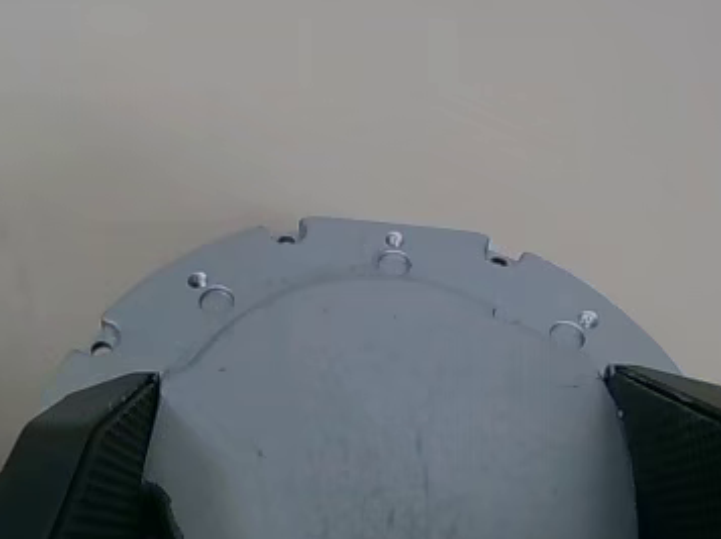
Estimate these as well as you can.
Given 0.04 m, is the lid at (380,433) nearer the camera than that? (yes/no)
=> No.
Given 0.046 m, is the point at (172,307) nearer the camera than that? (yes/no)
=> No.
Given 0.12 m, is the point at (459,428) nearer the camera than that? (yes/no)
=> Yes.
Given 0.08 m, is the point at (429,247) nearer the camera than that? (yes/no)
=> No.
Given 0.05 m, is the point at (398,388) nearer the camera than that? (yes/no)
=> No.
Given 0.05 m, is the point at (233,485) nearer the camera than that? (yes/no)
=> No.
